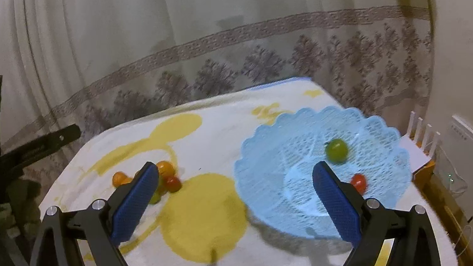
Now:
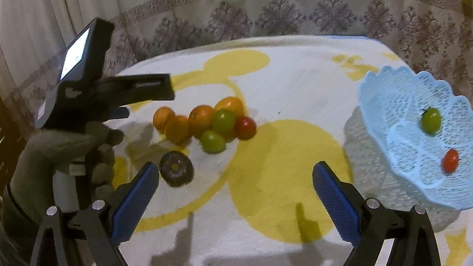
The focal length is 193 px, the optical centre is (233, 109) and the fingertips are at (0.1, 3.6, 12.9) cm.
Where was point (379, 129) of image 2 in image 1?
[276, 171]
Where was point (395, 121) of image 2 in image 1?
[299, 160]
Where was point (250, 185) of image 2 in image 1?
[175, 225]
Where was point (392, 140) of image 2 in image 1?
[290, 178]
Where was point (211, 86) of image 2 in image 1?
[154, 151]
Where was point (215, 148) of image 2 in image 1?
[153, 200]
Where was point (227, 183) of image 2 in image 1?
[159, 224]
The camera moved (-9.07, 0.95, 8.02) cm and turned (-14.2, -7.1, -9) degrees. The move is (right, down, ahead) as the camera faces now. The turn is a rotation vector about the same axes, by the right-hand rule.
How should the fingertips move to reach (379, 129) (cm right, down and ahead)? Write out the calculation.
In image 1: (276, 171)
Lens distortion: too large to triangulate
Depth ≈ 17.8 cm
Right of the camera ≈ 17.1 cm
Down from the camera ≈ 2.3 cm
Offset = (right, down, depth) − fingertips = (17.1, 2.3, 17.8) − (0.1, 3.6, 12.9) = (17.0, -1.3, 4.9) cm
Between the fingers? no
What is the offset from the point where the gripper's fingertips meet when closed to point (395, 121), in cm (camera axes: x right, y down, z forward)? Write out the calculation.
In image 1: (299, 160)
Lens distortion: too large to triangulate
Depth ≈ 18.7 cm
Right of the camera ≈ 21.4 cm
Down from the camera ≈ 1.6 cm
Offset = (right, down, depth) − fingertips = (21.4, 1.6, 18.7) − (0.1, 3.6, 12.9) = (21.3, -2.0, 5.8) cm
Between the fingers? no
